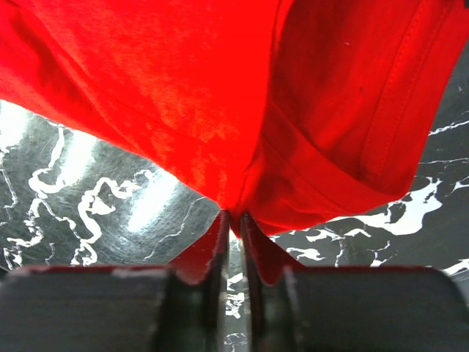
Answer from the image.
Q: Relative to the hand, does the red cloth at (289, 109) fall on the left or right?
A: Pretty sure it's right.
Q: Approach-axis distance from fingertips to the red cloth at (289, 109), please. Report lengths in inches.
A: About 1 in along the axis.
